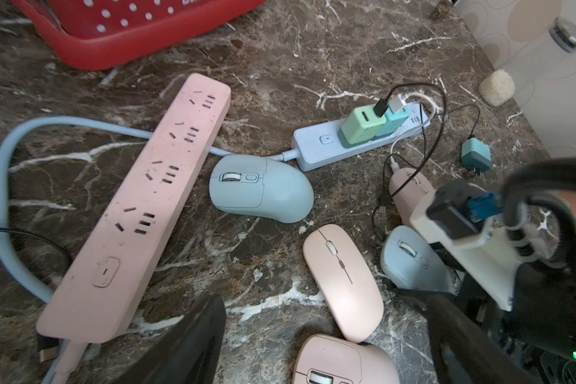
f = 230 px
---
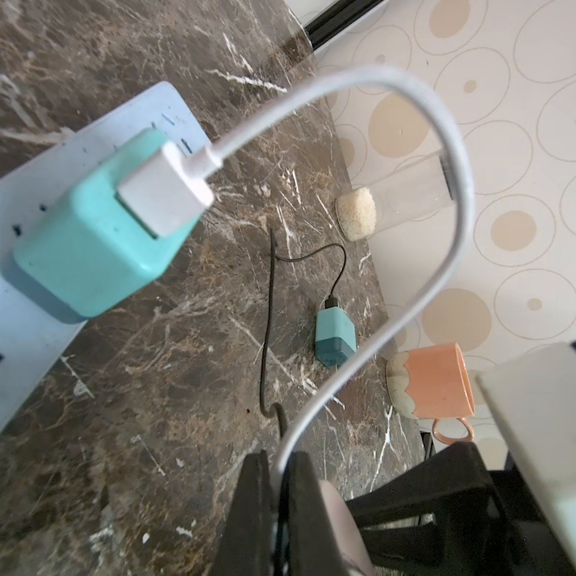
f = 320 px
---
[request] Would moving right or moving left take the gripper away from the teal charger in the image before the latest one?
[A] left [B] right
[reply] A
